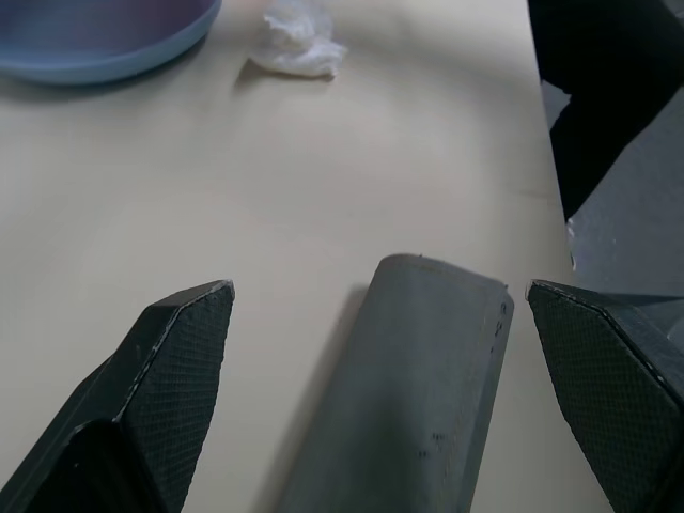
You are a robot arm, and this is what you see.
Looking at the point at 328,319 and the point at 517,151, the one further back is the point at 517,151.
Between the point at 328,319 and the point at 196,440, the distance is 12.0 cm.
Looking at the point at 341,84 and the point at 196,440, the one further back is the point at 341,84.
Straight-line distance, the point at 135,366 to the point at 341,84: 26.7 cm.
